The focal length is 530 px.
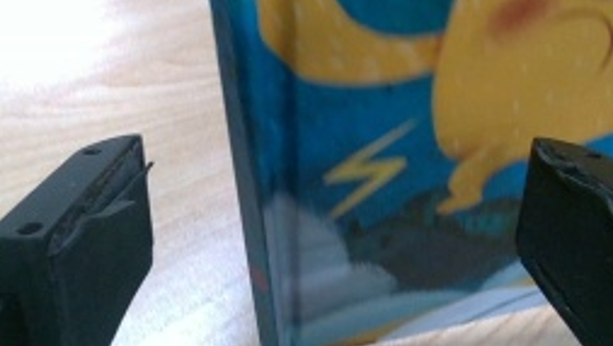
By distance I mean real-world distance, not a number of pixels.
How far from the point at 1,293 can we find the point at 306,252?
0.068 m

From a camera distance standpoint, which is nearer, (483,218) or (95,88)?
(483,218)

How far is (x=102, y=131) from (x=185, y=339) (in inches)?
3.52

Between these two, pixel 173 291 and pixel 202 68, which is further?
pixel 202 68

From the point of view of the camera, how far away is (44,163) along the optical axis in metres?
0.189

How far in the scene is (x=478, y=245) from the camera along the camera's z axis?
0.464 feet

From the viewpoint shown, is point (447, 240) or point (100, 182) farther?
point (447, 240)

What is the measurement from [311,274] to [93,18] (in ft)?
0.581

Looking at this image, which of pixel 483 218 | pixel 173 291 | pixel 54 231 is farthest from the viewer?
pixel 173 291

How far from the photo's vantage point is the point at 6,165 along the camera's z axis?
186 mm

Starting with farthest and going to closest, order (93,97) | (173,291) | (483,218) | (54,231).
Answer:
(93,97), (173,291), (483,218), (54,231)

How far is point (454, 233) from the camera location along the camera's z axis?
135mm

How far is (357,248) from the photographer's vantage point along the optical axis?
12.8cm

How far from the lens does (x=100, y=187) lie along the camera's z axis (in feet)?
0.273

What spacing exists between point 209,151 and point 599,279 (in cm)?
15.2

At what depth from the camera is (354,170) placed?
4.39 inches

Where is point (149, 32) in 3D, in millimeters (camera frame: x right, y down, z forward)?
(-72, -64, 241)

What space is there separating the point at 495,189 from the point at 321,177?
46 mm

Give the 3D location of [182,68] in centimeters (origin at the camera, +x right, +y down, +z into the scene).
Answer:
(-5.4, -4.6, 23.0)

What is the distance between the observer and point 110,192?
0.085 m

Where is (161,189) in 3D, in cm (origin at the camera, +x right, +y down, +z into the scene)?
(-5.3, 0.6, 19.1)

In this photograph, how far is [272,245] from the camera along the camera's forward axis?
11.6cm

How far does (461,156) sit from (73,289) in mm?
83
